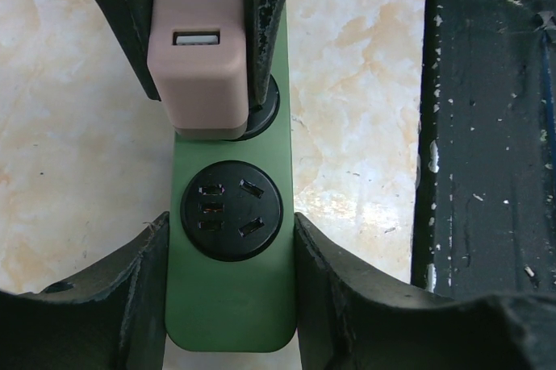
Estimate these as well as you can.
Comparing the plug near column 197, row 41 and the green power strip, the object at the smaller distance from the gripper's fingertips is the green power strip.
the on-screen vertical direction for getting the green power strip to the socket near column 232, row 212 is up
